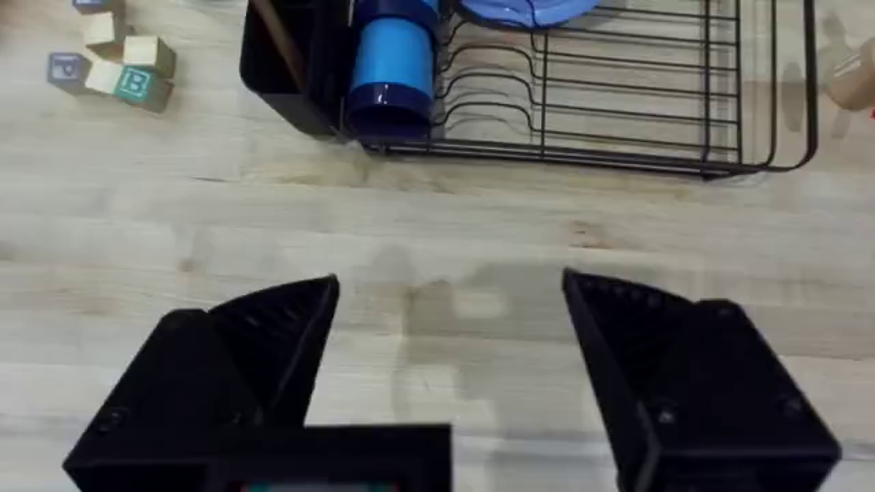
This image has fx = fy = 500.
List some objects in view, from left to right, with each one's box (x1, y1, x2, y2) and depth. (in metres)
1. wooden letter block: [48, 53, 92, 94], 0.467 m
2. wooden letter block: [83, 12, 127, 57], 0.473 m
3. wooden letter block: [85, 60, 124, 96], 0.467 m
4. wooden letter block: [115, 67, 174, 113], 0.465 m
5. wooden letter block: [123, 36, 176, 79], 0.471 m
6. black utensil holder: [239, 0, 354, 138], 0.386 m
7. wooden utensil: [250, 0, 306, 92], 0.387 m
8. blue cup: [346, 0, 438, 139], 0.400 m
9. black wire dish rack: [364, 0, 818, 179], 0.503 m

